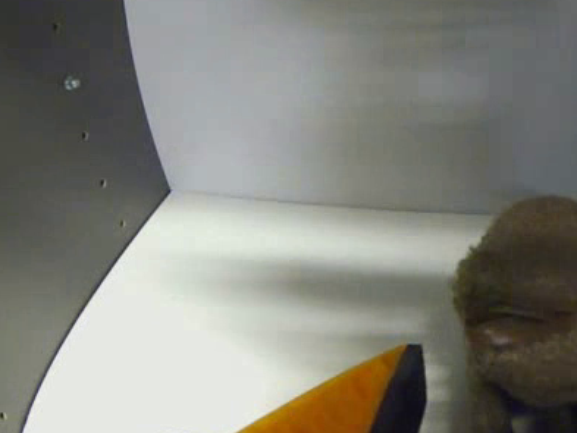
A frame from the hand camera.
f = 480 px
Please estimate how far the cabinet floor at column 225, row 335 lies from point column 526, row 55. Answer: Straight-line distance, the cabinet floor at column 225, row 335 to point column 526, row 55: 20.9 centimeters.
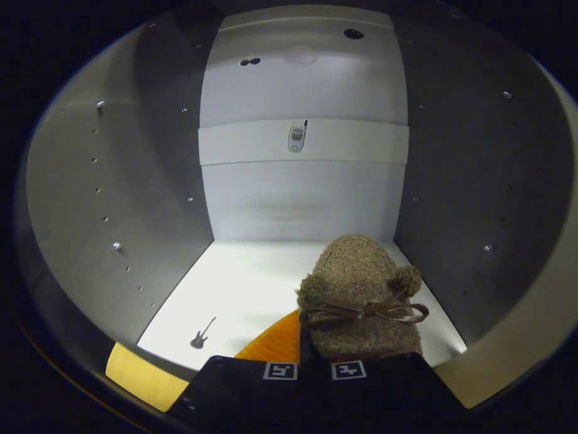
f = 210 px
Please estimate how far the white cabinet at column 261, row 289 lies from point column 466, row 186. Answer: Straight-line distance, the white cabinet at column 261, row 289 to point column 466, row 186: 27.8 centimeters.
